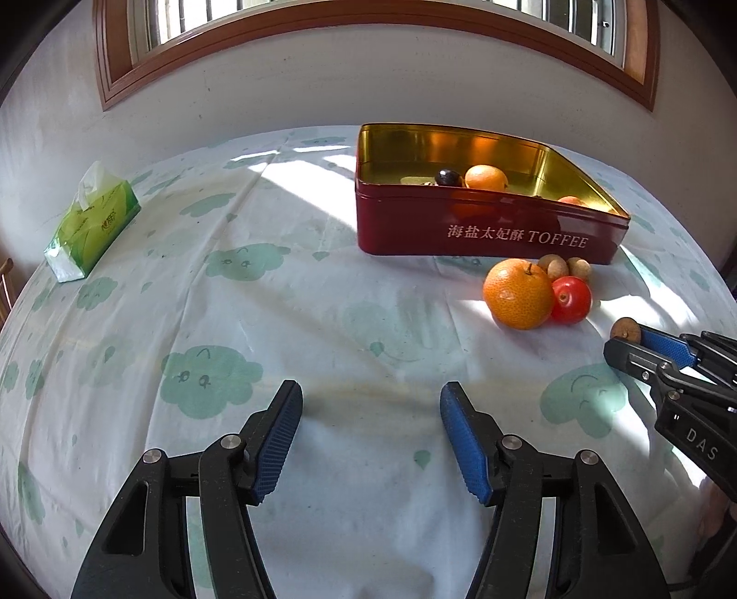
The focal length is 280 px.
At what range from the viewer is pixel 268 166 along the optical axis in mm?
312

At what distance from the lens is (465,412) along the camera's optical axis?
3.64 inches

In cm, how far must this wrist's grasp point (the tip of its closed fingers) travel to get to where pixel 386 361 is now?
1.5

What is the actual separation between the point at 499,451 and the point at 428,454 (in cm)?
4.3

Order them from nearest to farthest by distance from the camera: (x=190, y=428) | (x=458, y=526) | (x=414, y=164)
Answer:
(x=458, y=526)
(x=190, y=428)
(x=414, y=164)

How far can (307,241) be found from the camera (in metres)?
0.202

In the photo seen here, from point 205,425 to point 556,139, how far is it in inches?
32.64

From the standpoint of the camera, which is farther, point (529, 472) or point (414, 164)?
point (414, 164)

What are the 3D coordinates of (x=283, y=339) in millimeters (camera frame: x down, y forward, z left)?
(15, 146, 47)

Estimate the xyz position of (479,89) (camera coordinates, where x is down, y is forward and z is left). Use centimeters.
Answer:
(-48.3, 44.0, -23.8)

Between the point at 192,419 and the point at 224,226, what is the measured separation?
0.574 feet

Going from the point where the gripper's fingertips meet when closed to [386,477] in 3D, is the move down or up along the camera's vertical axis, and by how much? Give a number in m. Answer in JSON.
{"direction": "down", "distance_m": 0.033}

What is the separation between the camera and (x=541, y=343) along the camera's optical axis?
142 millimetres

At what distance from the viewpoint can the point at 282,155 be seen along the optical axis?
0.336 meters

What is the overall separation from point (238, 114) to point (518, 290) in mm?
676

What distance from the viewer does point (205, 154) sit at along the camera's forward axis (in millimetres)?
388

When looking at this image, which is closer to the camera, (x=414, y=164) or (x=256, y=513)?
(x=256, y=513)

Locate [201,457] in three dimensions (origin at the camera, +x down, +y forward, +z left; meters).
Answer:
(0.042, 0.063, 0.049)

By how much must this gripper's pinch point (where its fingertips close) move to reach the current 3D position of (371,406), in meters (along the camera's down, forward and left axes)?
(0.008, -0.008, -0.001)

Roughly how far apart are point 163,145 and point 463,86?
2.455ft

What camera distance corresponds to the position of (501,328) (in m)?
0.149

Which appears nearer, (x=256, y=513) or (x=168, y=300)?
(x=256, y=513)

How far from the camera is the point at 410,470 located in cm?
10.3

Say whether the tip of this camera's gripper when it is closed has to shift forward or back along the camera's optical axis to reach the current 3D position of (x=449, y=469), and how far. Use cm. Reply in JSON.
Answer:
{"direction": "back", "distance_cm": 2.8}

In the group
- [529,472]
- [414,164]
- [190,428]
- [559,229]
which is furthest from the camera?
[414,164]

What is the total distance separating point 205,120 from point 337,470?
74.6 cm

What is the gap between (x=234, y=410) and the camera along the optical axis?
0.120m
